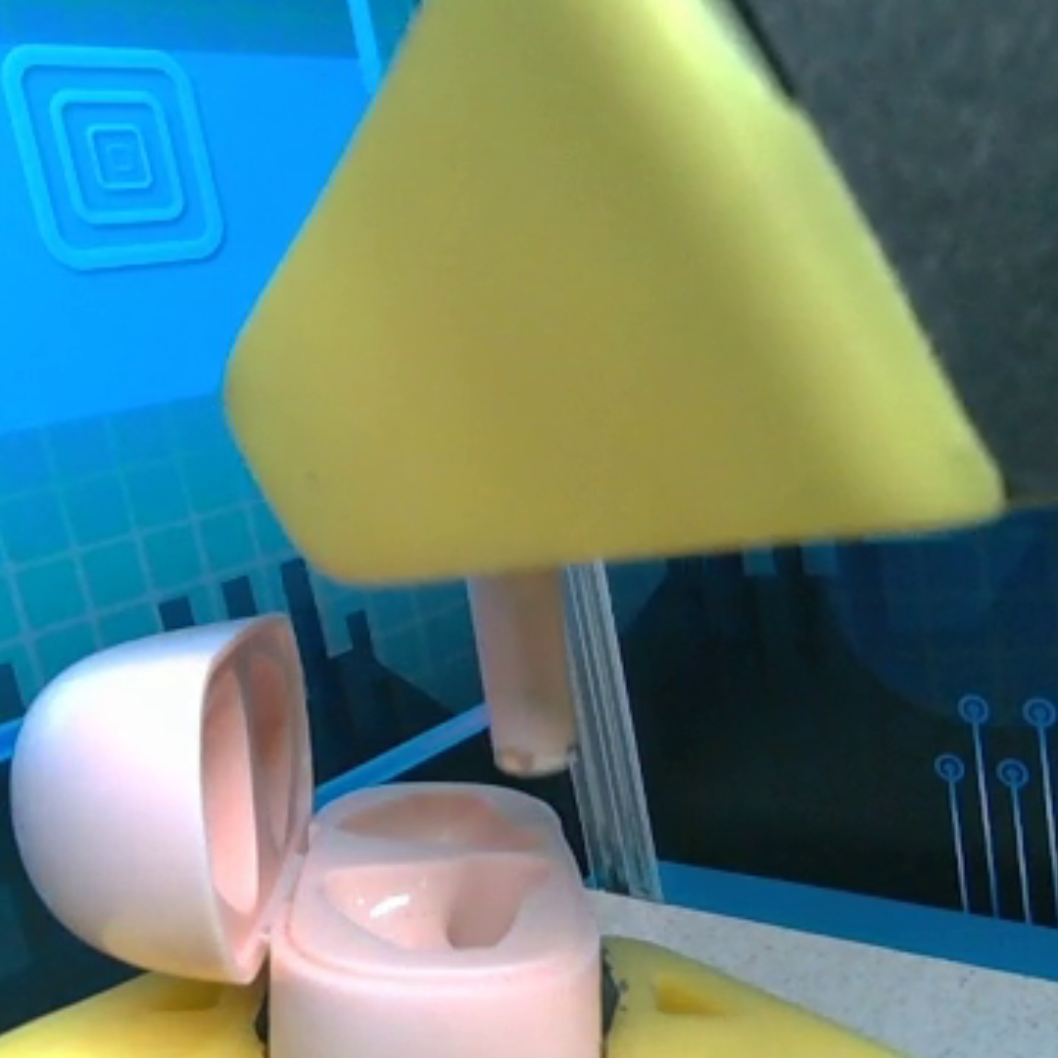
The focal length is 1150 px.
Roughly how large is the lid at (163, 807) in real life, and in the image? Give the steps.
Actual span ≈ 2.2 cm
Opposite edges: (150, 639), (176, 973)
Span in the image = √((176 − 150)² + (973 − 639)²) = 335 px
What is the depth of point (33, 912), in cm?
57.6
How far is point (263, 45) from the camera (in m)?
0.69
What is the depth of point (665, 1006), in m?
0.08
